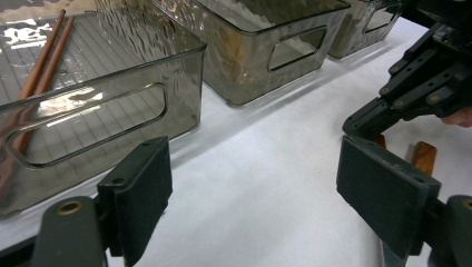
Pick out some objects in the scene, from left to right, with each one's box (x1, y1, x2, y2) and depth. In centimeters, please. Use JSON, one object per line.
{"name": "clear gray plastic bin", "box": [0, 0, 206, 217], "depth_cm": 13.1}
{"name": "brown wooden chopstick", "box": [18, 9, 66, 100], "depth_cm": 20.2}
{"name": "brown wooden chopstick", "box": [35, 16, 75, 95], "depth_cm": 20.9}
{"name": "clear gray plastic bin", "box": [153, 0, 350, 106], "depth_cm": 19.1}
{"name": "clear gray plastic bin", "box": [328, 0, 409, 59], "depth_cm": 30.5}

